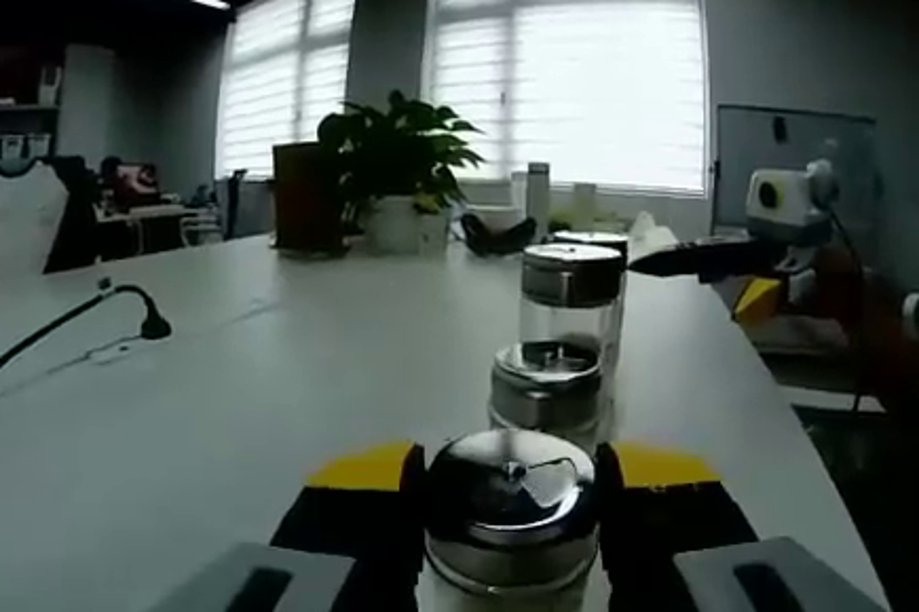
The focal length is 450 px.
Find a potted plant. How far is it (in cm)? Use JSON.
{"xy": [400, 155], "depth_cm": 93.2}
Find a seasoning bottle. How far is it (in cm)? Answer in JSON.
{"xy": [546, 380], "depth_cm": 15.8}
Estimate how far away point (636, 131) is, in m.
2.29
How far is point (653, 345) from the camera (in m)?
0.44
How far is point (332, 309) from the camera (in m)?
0.52
